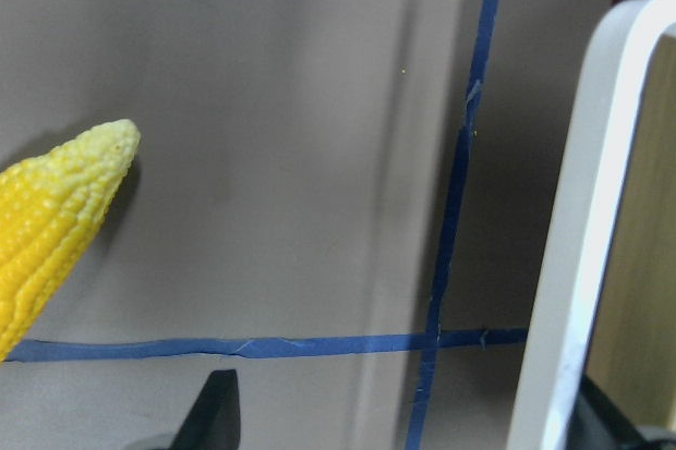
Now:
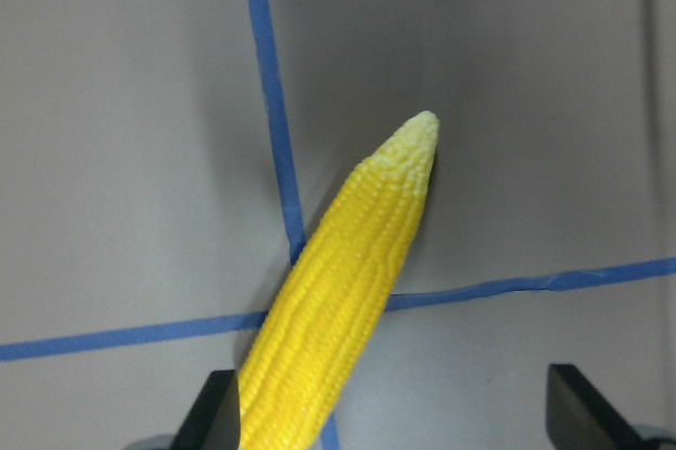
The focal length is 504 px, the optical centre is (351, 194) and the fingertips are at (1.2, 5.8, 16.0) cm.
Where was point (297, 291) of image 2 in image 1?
out of view
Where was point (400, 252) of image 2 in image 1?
[40, 289]
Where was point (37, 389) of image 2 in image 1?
out of view
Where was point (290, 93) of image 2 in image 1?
out of view
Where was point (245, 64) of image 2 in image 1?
out of view
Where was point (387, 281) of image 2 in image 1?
[10, 325]
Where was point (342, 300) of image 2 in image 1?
out of view
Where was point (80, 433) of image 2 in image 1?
out of view
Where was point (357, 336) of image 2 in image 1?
out of view
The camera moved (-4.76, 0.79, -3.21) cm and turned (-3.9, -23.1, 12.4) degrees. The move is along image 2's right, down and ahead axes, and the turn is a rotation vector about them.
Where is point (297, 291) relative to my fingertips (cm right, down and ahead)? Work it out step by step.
Same point in image 1: out of view, so can't triangulate
Depth by eye ~ 24.6 cm
Right of the camera = (x - centre x) * depth / focal length = (297 - 351) * 24.6 / 504 = -2.6 cm
Down from the camera = (y - centre y) * depth / focal length = (291 - 194) * 24.6 / 504 = 4.7 cm
From the fingertips = (right, down, depth) - fingertips = (-2.6, 4.7, 24.6) - (1.2, 5.8, 16.0) = (-3.8, -1.1, 8.6) cm
Would closing now pinch that exact spot? no
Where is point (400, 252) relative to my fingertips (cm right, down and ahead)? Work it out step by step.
Same point in image 1: (40, 289)
Lens distortion: small
With the camera's turn undone = (40, 289) rotated by (3.9, 23.1, -12.4) degrees = (295, 279)
Shift in x = 295 - 400 = -105 px
Pixels from centre = 295 - 351 = -56 px
Depth = (focal length * move right - pixels from centre * move ahead) / shift = (504 * (-4.76) - (-56) * (-3.21)) / (-105) = (-2399.04 - 179.76) / (-105) = -2578.8 / (-105) = 24.6 cm
Right of the camera = (x - centre x) * depth / focal length = (400 - 351) * 24.6 / 504 = 2.4 cm
Down from the camera = (y - centre y) * depth / focal length = (252 - 194) * 24.6 / 504 = 2.8 cm
From the fingertips = (right, down, depth) - fingertips = (2.4, 2.8, 24.6) - (1.2, 5.8, 16.0) = (1.2, -3.0, 8.6) cm
Would closing now pinch that exact spot? no
